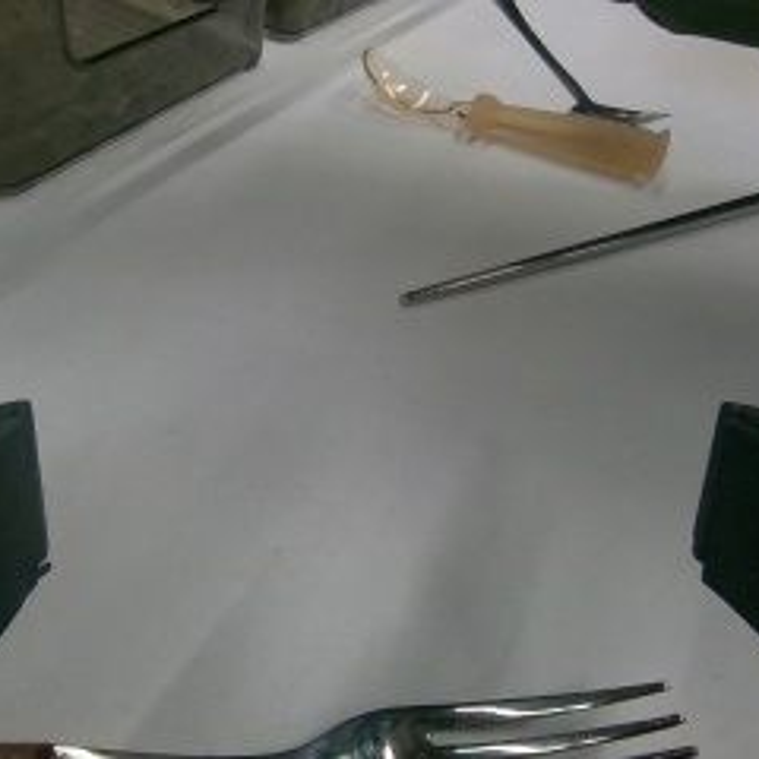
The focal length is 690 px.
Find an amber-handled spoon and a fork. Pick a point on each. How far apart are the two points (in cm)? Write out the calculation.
Amber-handled spoon: pixel (615, 150), depth ~ 26.9 cm
Fork: pixel (387, 725), depth ~ 12.2 cm
Gap in the image plane ~ 18.7 cm
Depth gap = 26.9 - 12.2 = 14.7 cm
Straight-line distance = sqrt(gap in the image plane**2 + depth gap**2) = sqrt(18.7**2 + 14.7**2) = 23.8 cm
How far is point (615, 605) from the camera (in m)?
0.146
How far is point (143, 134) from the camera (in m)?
0.249
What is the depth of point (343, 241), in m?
0.221
